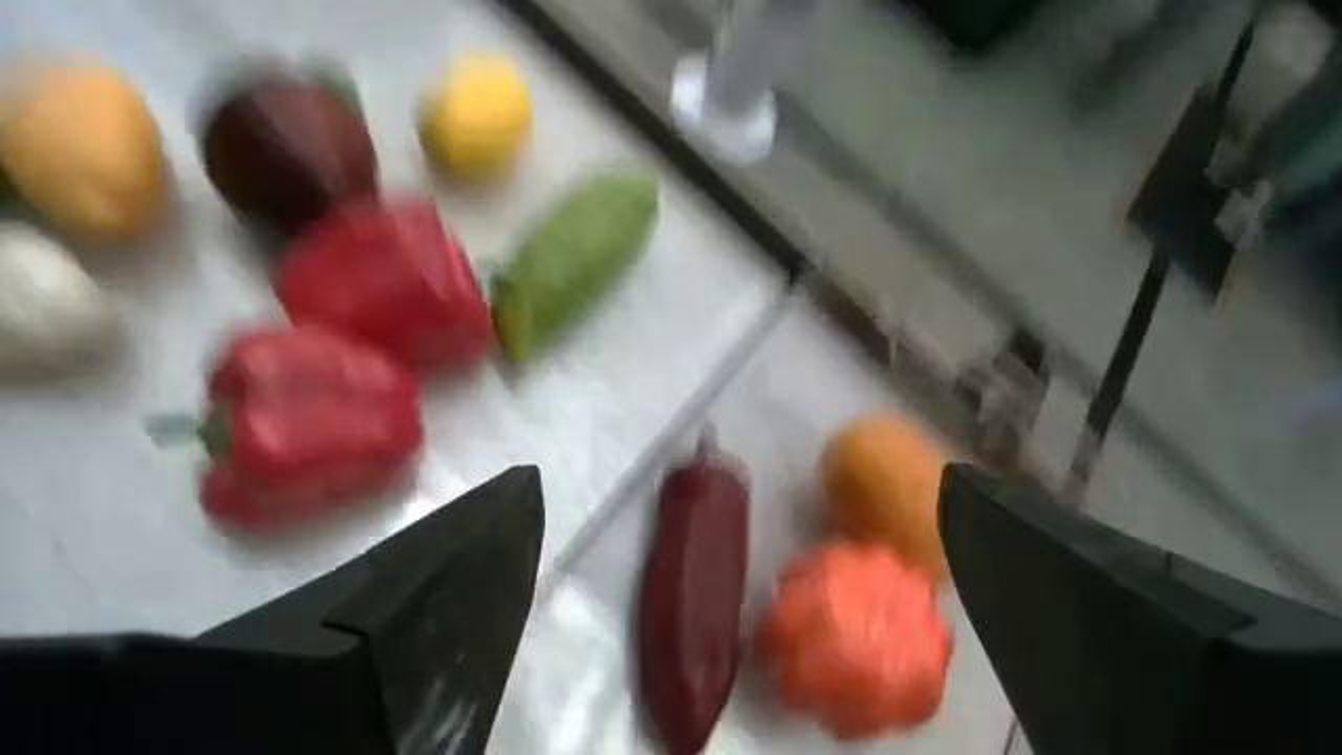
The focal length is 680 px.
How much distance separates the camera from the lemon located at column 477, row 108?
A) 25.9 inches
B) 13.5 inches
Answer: B)
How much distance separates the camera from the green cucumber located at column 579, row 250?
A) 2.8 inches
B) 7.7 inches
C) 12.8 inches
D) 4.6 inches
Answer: C)
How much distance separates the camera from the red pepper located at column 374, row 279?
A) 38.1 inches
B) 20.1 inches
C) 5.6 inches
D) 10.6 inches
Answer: D)
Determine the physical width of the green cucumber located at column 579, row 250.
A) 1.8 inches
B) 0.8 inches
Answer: A)
